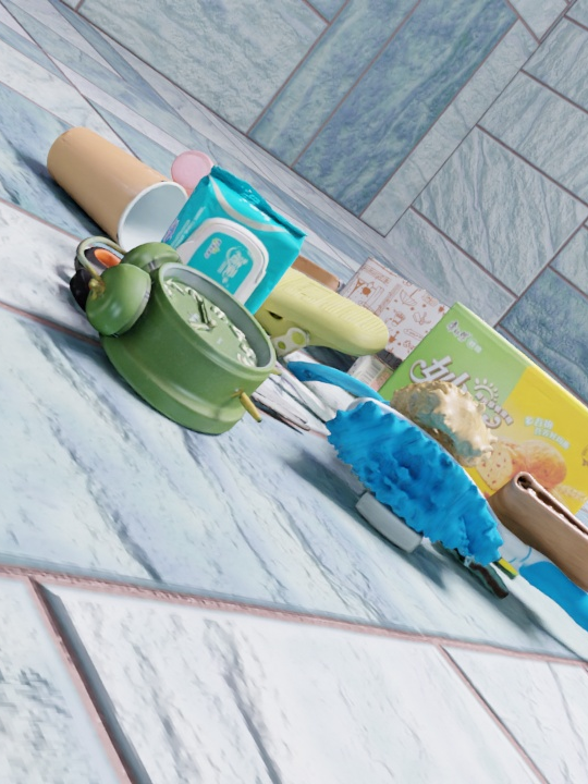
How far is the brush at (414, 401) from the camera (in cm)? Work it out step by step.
Edge pixels: (288, 361), (481, 462)
Physical size across the line of sight: about 18.6 cm
Size in the image = sqrt((481 - 288)^2 + (462 - 361)^2) = 218 px
Focal length: about 1000 px
Depth = focal length * physical size / size in the image = 1000 * 18.6 / 218 = 85.3 cm
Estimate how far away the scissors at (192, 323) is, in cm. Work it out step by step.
Edge pixels: (101, 236), (294, 428)
Physical size across the line of sight: about 20.5 cm
Size in the image = sqrt((294 - 101)^2 + (428 - 236)^2) = 272 px
Depth = focal length * physical size / size in the image = 1000 * 20.5 / 272 = 75.4 cm
